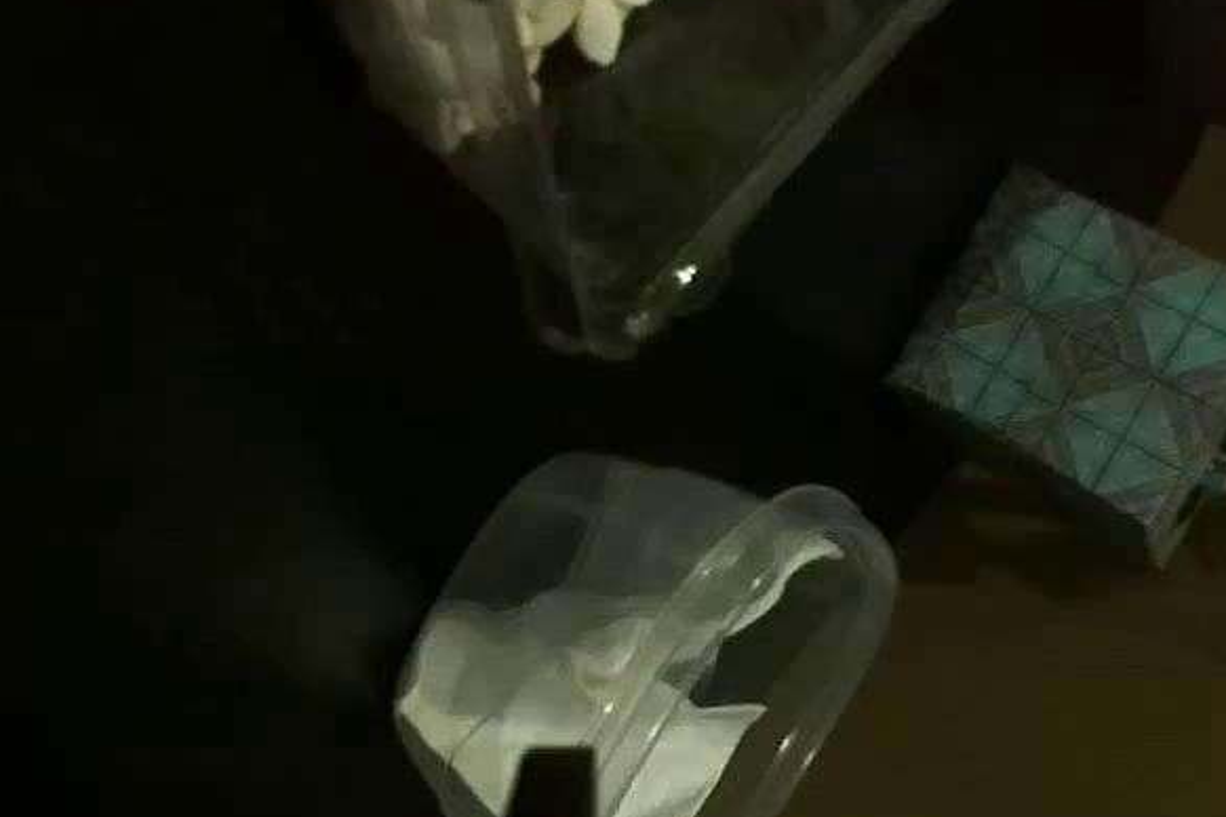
> how wide would u say the patterned box is
5.0 in.
